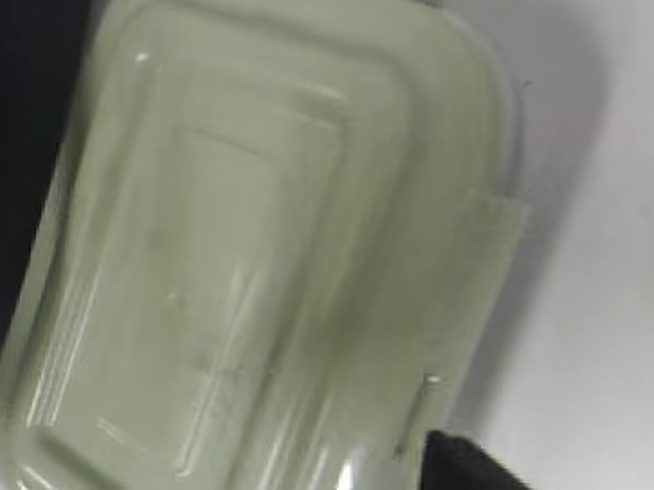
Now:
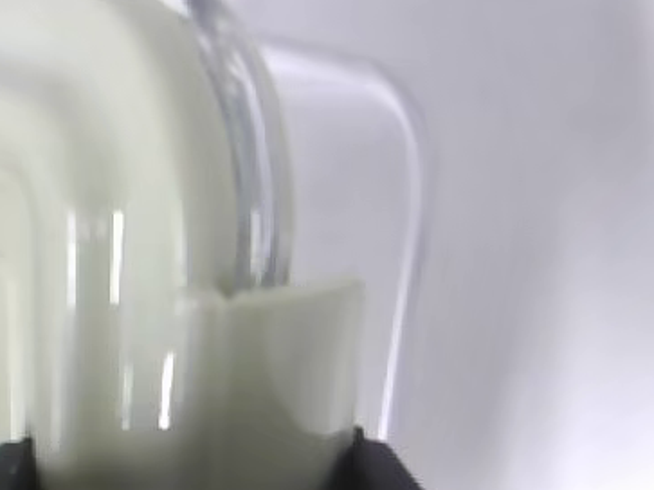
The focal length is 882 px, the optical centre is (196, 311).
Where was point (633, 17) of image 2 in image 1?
out of view
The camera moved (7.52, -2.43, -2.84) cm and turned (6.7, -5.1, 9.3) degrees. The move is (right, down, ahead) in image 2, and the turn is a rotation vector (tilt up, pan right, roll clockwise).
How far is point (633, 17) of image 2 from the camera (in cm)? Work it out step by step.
Match in image 1: out of view, so can't triangulate
Estimated depth ≈ 17.0 cm
